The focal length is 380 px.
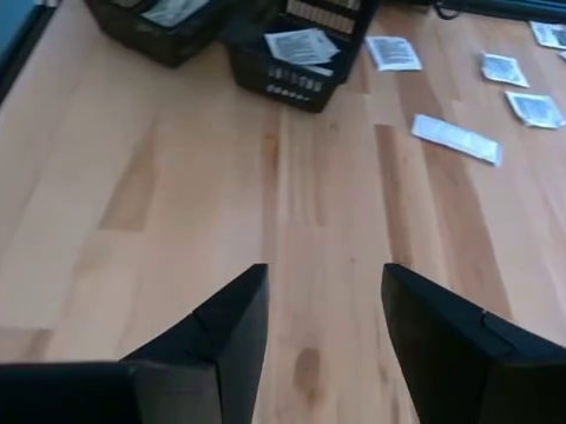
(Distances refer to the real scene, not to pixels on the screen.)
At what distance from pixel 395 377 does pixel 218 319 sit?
0.21 m

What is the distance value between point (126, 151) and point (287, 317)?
7.14 inches

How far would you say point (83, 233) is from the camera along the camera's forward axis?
10.51 inches

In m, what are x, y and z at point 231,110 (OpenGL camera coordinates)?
(-0.046, 0.091, -0.344)

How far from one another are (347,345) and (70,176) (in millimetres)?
235

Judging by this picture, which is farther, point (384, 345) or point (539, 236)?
point (539, 236)

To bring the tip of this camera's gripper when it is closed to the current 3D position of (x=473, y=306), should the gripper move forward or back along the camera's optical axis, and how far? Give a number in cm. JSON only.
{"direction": "back", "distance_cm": 3.3}

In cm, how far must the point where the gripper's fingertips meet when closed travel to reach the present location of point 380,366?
16.5

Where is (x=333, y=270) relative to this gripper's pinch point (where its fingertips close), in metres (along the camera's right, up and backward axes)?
(0.022, -0.024, -0.167)

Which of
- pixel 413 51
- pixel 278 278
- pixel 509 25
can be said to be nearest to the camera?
pixel 278 278

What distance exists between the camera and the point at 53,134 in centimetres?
30.7

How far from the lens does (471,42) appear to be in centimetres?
45.1

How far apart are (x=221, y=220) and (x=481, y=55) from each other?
371 millimetres

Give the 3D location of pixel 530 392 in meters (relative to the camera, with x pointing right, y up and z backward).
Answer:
(0.032, -0.024, -0.048)

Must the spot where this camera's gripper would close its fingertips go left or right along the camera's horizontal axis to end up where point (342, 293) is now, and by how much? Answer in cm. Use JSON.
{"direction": "right", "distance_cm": 2.8}

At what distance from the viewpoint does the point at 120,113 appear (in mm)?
326

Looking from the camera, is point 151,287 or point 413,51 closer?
point 151,287

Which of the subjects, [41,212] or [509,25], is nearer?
[41,212]

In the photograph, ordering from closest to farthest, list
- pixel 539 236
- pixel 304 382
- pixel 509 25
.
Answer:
pixel 304 382 < pixel 539 236 < pixel 509 25

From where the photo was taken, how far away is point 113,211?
279 mm

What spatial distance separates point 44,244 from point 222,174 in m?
0.13

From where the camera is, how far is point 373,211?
0.31 meters

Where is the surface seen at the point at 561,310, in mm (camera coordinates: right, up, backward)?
(211, -75, -280)

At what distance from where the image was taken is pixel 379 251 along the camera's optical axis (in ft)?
0.94

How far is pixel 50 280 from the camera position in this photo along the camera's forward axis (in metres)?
0.25

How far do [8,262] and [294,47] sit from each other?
0.31m

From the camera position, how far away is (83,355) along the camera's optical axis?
228mm
